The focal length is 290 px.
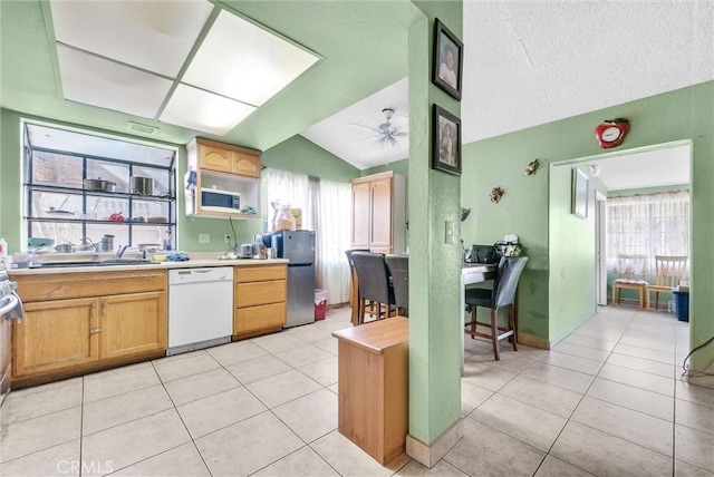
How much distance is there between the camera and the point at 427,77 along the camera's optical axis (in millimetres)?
1497

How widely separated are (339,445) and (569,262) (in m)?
3.53

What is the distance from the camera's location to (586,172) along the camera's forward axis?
167 inches

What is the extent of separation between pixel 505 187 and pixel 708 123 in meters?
1.58

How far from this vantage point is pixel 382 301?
319 centimetres

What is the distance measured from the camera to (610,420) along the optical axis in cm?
185

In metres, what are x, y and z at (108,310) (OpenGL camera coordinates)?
(-2.13, -0.62, -2.52)

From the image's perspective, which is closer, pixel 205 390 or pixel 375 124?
pixel 205 390

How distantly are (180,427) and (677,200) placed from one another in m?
7.76

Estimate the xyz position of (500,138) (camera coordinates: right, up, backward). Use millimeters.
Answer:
(1740, 1212, -3561)

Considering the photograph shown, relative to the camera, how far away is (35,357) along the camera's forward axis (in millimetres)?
2230

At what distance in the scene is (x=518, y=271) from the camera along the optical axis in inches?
114

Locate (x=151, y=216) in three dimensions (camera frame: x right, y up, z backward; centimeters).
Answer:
(-244, 26, -348)

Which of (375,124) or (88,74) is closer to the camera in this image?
(88,74)

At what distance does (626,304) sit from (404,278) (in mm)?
5295

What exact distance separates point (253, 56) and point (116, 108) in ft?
5.43

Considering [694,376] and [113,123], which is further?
[113,123]

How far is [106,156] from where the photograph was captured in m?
3.22

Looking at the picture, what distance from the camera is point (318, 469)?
1.43 metres

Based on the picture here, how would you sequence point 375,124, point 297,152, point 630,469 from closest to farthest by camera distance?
point 630,469
point 375,124
point 297,152

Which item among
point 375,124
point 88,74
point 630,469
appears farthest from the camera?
point 375,124

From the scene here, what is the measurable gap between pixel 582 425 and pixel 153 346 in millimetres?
3420

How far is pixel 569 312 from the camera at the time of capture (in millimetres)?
3697
